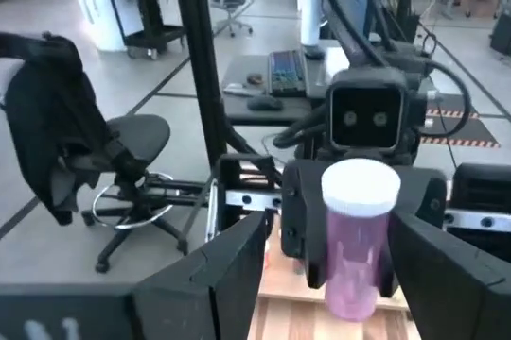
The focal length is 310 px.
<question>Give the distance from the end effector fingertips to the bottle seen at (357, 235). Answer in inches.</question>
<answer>0.5 inches</answer>
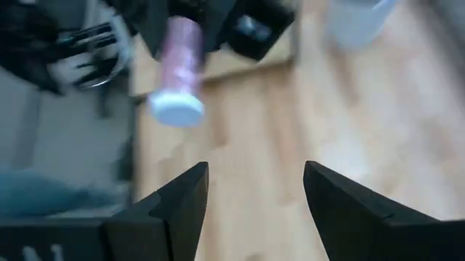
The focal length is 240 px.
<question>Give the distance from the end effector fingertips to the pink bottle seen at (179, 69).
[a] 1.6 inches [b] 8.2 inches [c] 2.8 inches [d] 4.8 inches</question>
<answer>c</answer>
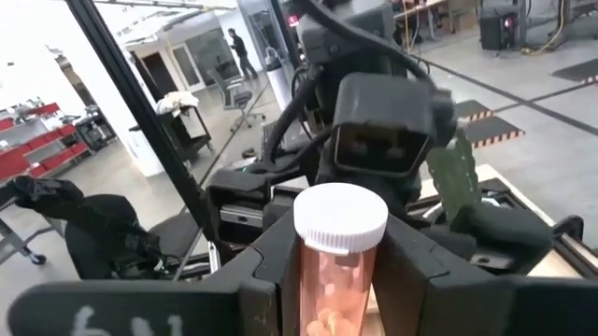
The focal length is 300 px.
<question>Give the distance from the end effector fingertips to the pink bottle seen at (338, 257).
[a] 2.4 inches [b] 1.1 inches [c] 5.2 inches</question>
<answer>b</answer>
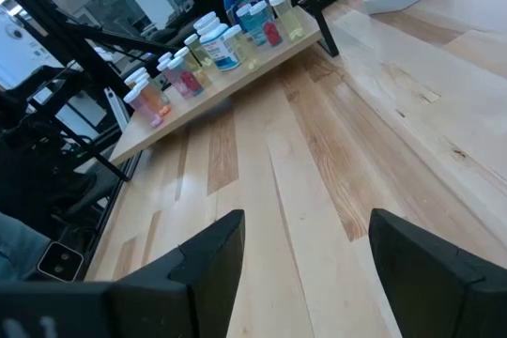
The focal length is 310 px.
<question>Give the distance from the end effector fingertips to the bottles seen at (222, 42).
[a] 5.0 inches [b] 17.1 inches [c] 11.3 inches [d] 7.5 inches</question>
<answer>b</answer>
